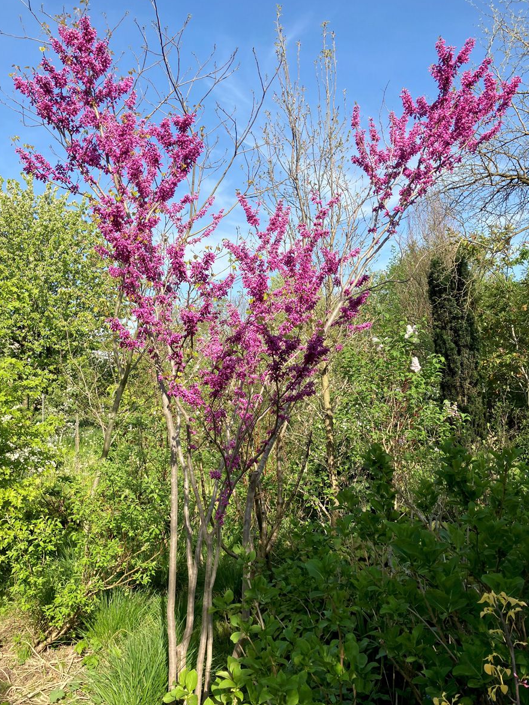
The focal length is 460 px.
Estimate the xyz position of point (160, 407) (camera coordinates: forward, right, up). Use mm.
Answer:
(6374, -1432, -758)

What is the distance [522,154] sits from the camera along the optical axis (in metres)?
8.59

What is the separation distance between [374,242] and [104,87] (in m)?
2.16

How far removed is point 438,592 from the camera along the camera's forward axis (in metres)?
1.49

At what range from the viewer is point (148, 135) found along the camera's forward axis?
313cm

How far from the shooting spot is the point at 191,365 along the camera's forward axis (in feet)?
11.9

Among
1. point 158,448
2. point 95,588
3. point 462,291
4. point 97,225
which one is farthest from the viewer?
point 462,291

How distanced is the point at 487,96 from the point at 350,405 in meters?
4.24

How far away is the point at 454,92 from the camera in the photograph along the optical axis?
11.1 ft

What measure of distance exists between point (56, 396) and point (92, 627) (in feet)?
24.2

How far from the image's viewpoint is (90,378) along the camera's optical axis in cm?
915

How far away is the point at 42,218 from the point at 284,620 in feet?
44.0

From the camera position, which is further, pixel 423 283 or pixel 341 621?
pixel 423 283

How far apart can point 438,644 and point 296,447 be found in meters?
4.86

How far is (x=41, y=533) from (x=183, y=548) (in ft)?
5.23

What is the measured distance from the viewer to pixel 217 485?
2911mm

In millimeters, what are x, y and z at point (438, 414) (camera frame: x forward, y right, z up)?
(6112, 2289, -821)

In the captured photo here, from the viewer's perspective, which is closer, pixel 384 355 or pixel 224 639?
pixel 224 639

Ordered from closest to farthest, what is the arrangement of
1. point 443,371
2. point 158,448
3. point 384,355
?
point 158,448
point 384,355
point 443,371

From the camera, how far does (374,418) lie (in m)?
6.25

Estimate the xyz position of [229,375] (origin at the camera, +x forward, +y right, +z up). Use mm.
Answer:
(2790, -210, -136)

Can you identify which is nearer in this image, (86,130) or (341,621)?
(341,621)

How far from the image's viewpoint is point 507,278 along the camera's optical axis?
11040 mm
